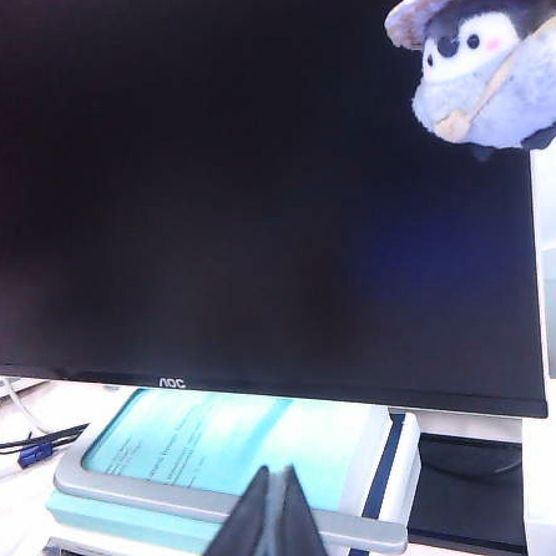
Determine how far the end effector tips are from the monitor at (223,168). 23.0 centimeters
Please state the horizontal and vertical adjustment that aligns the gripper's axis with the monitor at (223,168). left 5.2 centimeters; down 3.8 centimeters
